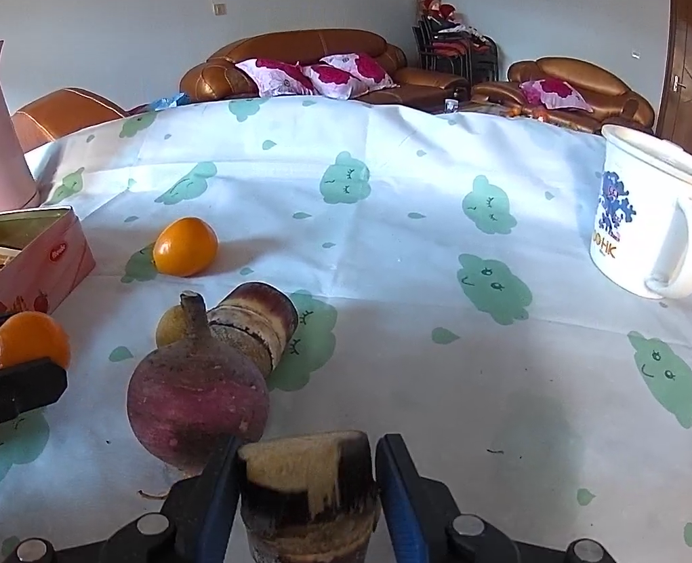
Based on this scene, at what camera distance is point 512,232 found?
0.968 ft

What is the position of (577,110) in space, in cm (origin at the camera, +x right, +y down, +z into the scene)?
(183.1, -139.6, 272.0)

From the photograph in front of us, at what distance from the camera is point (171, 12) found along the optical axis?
215.5 centimetres

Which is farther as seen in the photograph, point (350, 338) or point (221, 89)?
point (221, 89)

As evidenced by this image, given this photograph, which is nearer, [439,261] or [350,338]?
[350,338]

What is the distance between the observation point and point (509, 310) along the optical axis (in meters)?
0.22

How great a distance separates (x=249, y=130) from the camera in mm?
383

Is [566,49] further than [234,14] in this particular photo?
Yes

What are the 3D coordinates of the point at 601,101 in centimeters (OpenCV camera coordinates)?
(210.8, -154.1, 272.6)

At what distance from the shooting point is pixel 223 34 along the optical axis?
2506 mm

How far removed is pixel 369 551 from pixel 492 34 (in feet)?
14.95

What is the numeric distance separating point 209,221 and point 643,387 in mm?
309

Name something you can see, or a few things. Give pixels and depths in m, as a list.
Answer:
- dark-skinned root chunk (308, 509): 0.086 m
- white mug (647, 230): 0.213 m
- purple beet (200, 407): 0.120 m

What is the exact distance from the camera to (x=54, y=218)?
0.25m

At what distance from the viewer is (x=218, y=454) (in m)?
0.09

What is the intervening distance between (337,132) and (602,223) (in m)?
0.24

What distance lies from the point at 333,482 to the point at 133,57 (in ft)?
9.31

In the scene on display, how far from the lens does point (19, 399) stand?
105 mm
